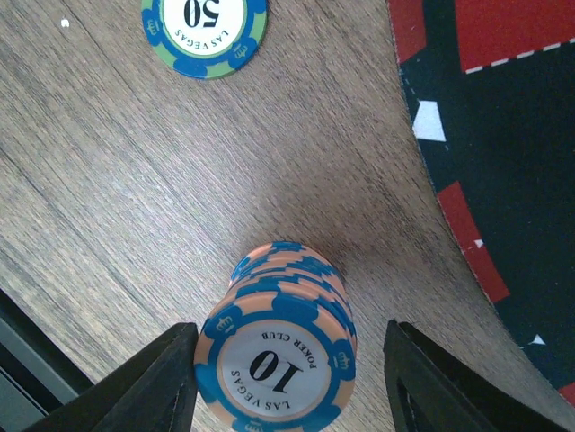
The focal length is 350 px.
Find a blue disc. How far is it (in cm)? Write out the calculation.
Position in the image: (204, 38)
Endpoints: (148, 39), (260, 39)
Size in pixels = 260 - 148 = 112 px
Actual size: about 3.6 cm
Depth = focal length * actual size / size in pixels = 350 * 3.6 / 112 = 11.2 cm
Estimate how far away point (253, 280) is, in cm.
9.1
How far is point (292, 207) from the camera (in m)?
0.12
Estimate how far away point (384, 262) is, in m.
0.12
